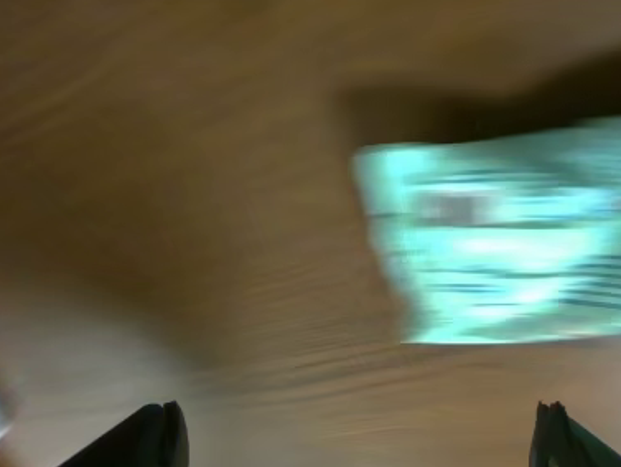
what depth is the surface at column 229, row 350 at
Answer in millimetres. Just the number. 266
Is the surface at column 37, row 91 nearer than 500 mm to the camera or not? yes
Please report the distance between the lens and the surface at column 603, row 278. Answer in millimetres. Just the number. 180
